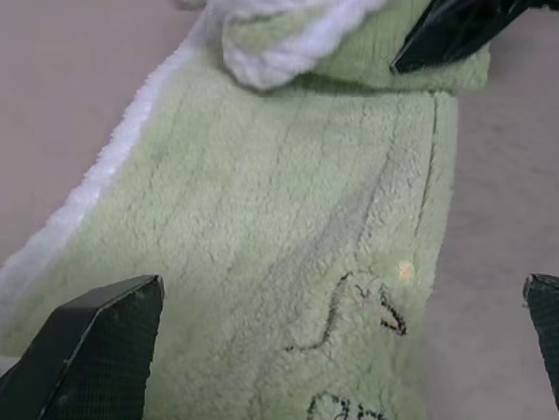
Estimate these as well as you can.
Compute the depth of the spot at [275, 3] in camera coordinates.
Roughly 187 mm.

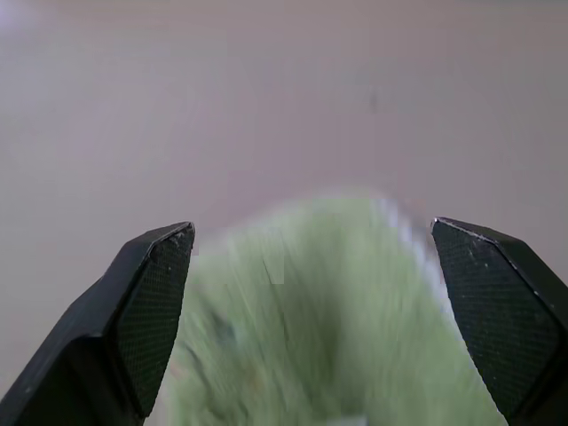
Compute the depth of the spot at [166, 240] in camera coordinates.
Roughly 81 mm.

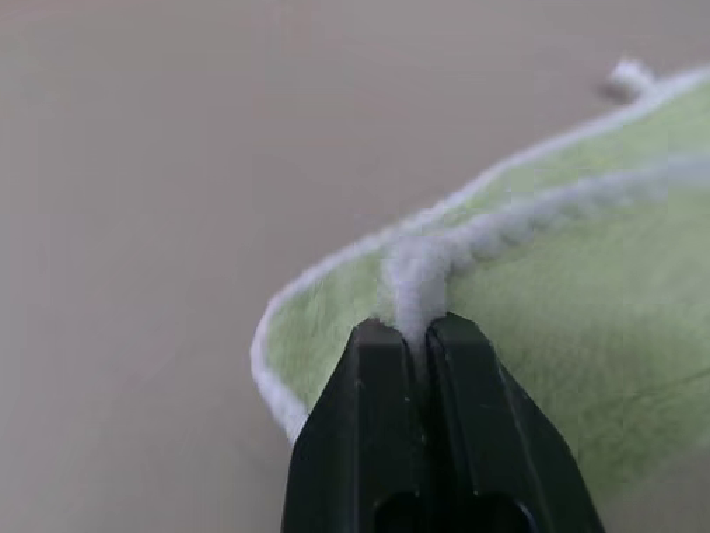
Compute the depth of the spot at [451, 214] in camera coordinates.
Roughly 117 mm.

